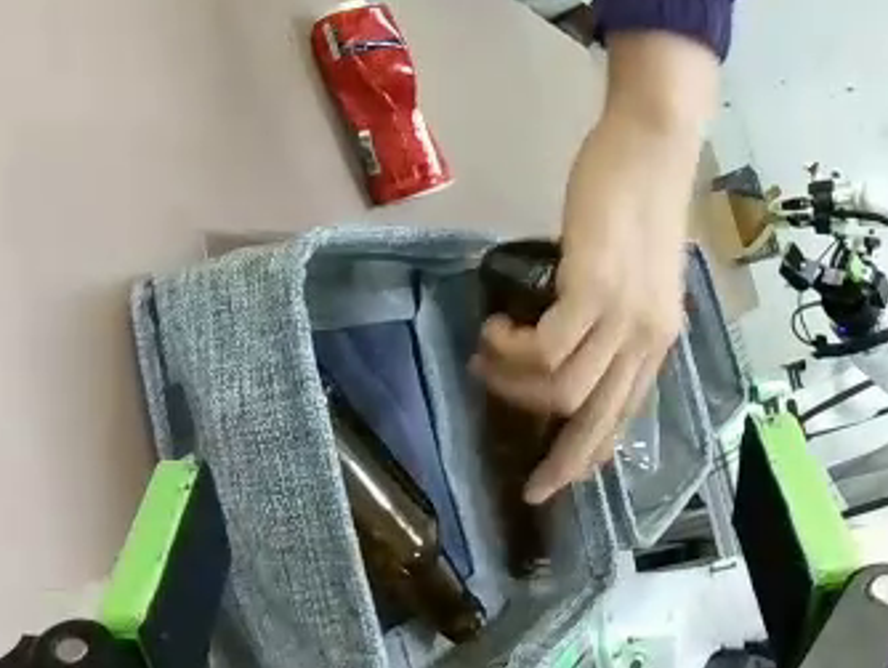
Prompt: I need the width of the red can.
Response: Just about 5.1 centimetres.

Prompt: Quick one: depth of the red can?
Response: Approximately 58.3 centimetres.

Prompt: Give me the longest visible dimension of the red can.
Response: Somewhere around 12.5 centimetres.

